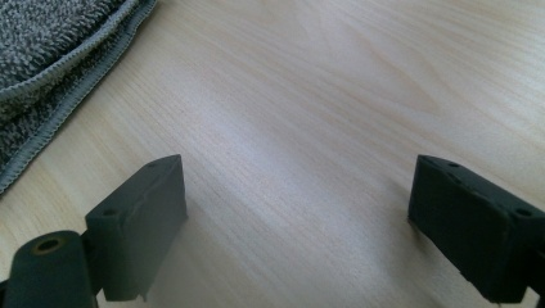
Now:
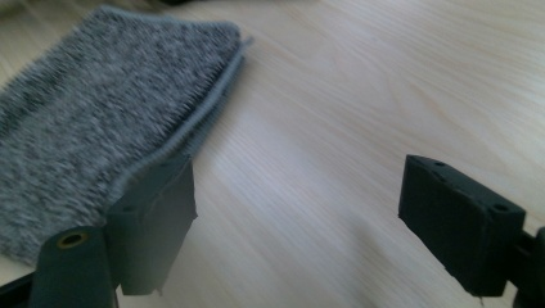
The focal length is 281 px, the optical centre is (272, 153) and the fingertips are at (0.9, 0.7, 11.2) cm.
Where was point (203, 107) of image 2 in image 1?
[94, 39]
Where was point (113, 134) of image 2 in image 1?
out of view
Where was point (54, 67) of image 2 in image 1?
out of view
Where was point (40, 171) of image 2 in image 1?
out of view
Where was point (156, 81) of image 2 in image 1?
[35, 11]
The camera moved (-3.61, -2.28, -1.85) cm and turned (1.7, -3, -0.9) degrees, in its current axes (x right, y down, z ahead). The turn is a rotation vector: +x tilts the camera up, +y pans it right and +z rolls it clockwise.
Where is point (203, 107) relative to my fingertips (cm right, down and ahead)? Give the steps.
In image 1: (94, 39)
Lens distortion: small
Without the rotation = (94, 39) rotated by (-1.7, 3, 0.9) degrees = (117, 49)
Shift in x = 117 − 203 = -86 px
Pixels from centre = 117 − 272 = -155 px
Depth = (focal length × move right − pixels from centre × move ahead) ÷ shift = (281 × (-3.61) − (-155) × (-1.85)) ÷ (-86) = (-1014.41 − 286.75) ÷ (-86) = -1301.16 ÷ (-86) = 15.1 cm
Right of the camera = (x − centre x) × depth ÷ focal length = (203 − 272) × 15.1 ÷ 281 = -3.7 cm
Down from the camera = (y − centre y) × depth ÷ focal length = (107 − 153) × 15.1 ÷ 281 = -2.5 cm
Offset = (right, down, depth) − fingertips = (-3.7, -2.5, 15.1) − (0.9, 0.7, 11.2) = (-4.6, -3.2, 3.9) cm
Between the fingers? no
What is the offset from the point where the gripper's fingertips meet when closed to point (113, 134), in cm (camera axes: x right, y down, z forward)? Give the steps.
In image 1: out of view, so can't triangulate
Depth by eye ≈ 13.0 cm
Right of the camera = (x − centre x) × depth ÷ focal length = (113 − 272) × 13.0 ÷ 281 = -7.4 cm
Down from the camera = (y − centre y) × depth ÷ focal length = (134 − 153) × 13.0 ÷ 281 = -0.9 cm
Offset = (right, down, depth) − fingertips = (-7.4, -0.9, 13.0) − (0.9, 0.7, 11.2) = (-8.3, -1.6, 1.8) cm
Between the fingers? no
